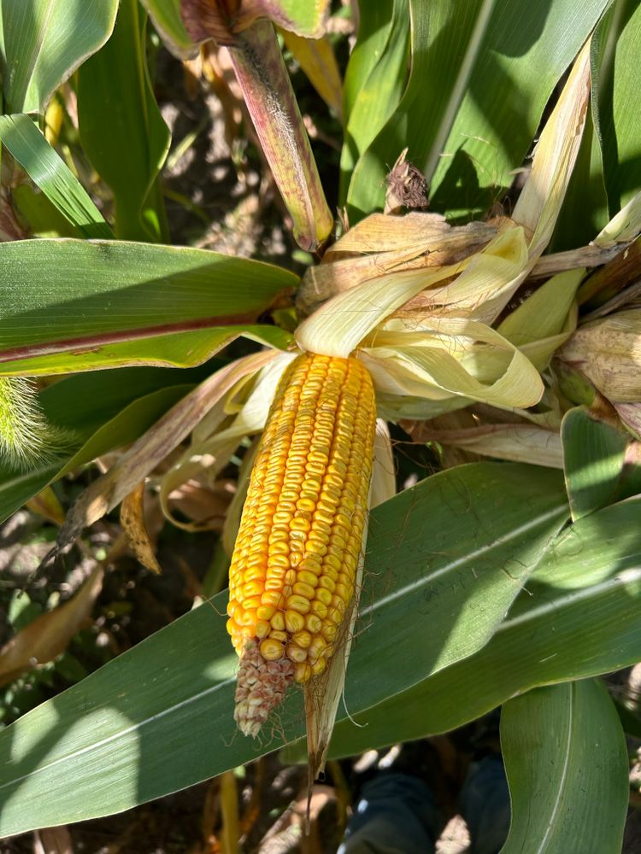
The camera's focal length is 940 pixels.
### How wide must the gripper open to fit around the exposed cob tip, in metres? Leave out the unit.
0.019

### Length of the exposed cob tip (longest side), in metres? Leave out the unit.
0.036

### For my depth test, please say which of the papery husk leaf at column 152, row 449 and the exposed cob tip is the farther object.
papery husk leaf

